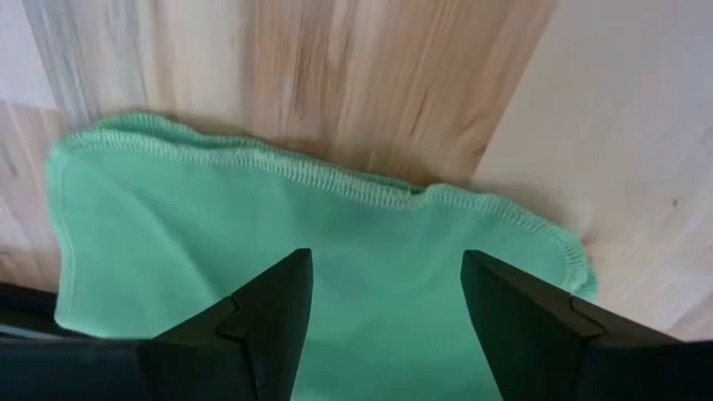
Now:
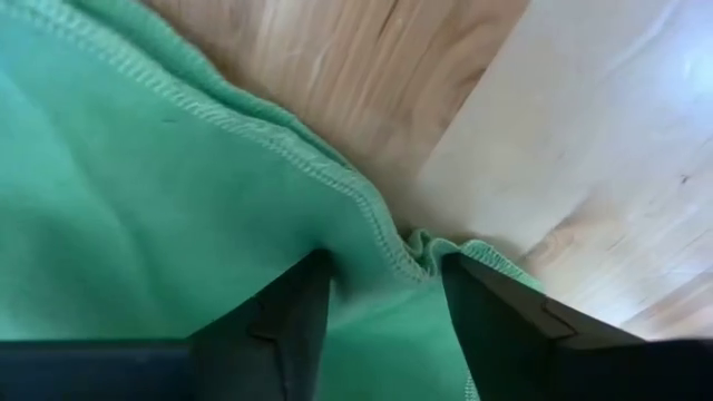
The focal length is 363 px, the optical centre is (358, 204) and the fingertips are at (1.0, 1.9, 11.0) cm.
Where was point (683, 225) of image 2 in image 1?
[687, 239]
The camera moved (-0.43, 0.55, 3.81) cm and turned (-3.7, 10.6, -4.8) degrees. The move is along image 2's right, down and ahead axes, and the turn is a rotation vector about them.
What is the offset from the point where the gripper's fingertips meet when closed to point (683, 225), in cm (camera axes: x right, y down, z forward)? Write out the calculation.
Match in image 1: (687, 239)
Lens distortion: small
With the camera's turn undone = (687, 239) rotated by (3.7, -10.6, 4.8) degrees = (577, 234)
Shift in x = 577 - 683 = -106 px
Pixels from centre = 577 - 358 = 219 px
Depth = (focal length · move right - pixels from centre · move ahead) / shift = (363 · (-0.43) - 219 · 3.81) / (-106) = (-156.09 - 834.39) / (-106) = -990.48 / (-106) = 9.3 cm
Right of the camera = (x - centre x) · depth / focal length = (683 - 358) · 9.3 / 363 = 8.3 cm
Down from the camera = (y - centre y) · depth / focal length = (225 - 204) · 9.3 / 363 = 0.5 cm
Offset = (right, down, depth) - fingertips = (8.3, 0.5, 9.3) - (1.0, 1.9, 11.0) = (7.3, -1.4, -1.7) cm
Between the fingers? no
